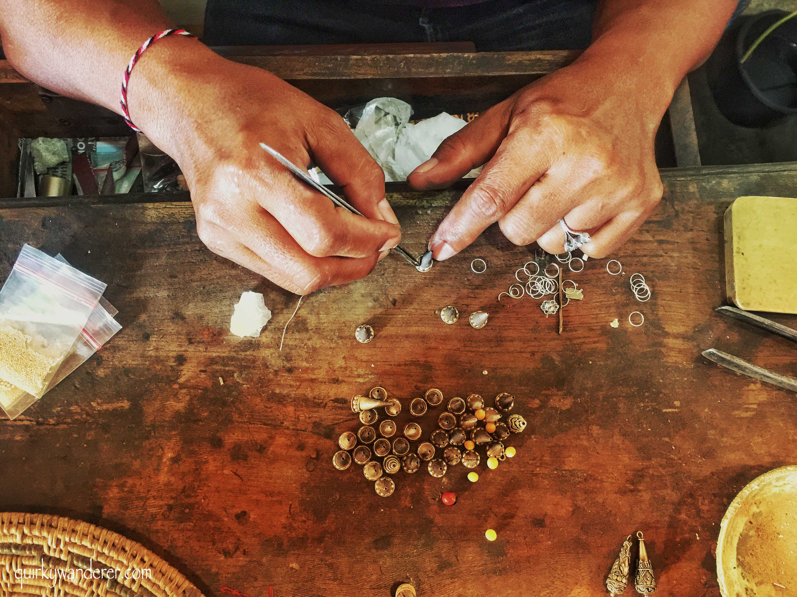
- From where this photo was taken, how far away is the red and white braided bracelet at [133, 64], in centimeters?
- About 31.6 cm
